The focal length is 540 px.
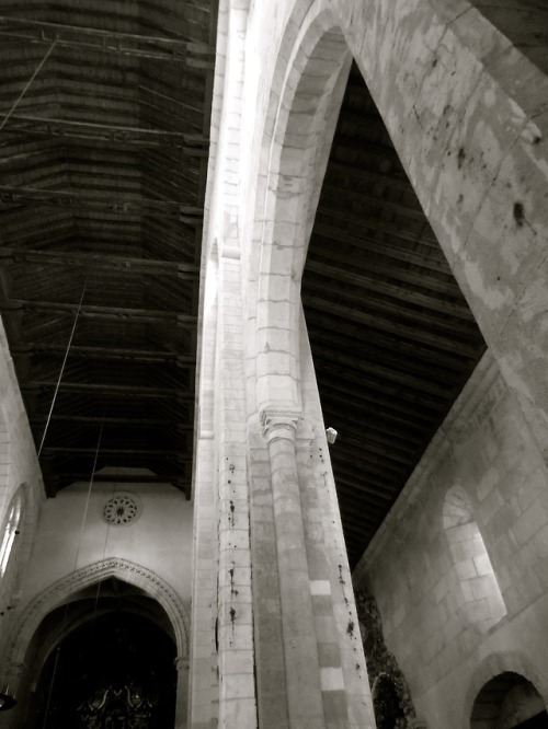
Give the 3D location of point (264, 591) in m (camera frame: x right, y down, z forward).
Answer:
(-0.05, 1.31, 3.11)

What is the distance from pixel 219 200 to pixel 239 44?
1895 mm

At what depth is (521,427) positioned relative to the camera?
20.1 ft

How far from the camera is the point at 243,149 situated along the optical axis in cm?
619

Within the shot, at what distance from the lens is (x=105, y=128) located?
830 cm

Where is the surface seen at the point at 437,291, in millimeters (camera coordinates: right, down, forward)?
(1968, -876, 6508)

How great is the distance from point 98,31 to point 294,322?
5.75m

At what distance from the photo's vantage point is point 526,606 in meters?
5.92

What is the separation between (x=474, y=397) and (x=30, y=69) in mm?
7913

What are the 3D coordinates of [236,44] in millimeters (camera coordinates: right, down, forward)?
(-470, -3988, 6738)

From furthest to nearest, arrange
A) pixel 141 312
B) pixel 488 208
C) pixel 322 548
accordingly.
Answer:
pixel 141 312, pixel 322 548, pixel 488 208

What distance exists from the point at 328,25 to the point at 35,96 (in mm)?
7019

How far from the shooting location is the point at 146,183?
9.76 m

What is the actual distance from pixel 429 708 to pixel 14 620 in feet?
28.4

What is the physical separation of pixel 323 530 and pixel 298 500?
24 cm

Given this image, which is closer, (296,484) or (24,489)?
(296,484)

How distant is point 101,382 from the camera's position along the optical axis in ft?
44.9

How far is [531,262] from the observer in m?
1.07

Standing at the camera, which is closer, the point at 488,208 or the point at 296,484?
the point at 488,208

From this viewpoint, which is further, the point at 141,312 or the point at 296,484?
the point at 141,312

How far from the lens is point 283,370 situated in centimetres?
433

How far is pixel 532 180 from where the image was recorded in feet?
3.48

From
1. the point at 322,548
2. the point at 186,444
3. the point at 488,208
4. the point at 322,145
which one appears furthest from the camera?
the point at 186,444
